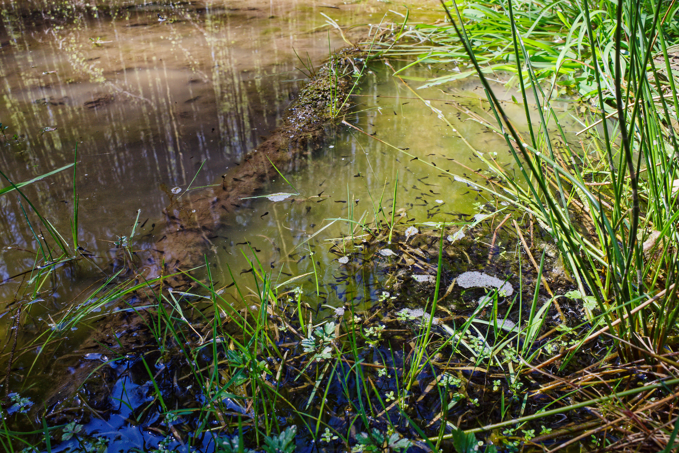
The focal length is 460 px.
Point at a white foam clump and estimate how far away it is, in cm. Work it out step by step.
Pixel: (483, 282)
Edge pixels: (457, 276), (513, 288)
Size in the image = √((513 − 457)² + (288 − 276)²) = 57 px
Real size ≈ 12.0 cm
Distance = focal length × real size / size in the image = 460 × 12.0 / 57 = 96.8 cm
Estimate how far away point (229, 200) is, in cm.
121.1
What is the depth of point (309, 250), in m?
1.064
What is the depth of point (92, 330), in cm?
87.9
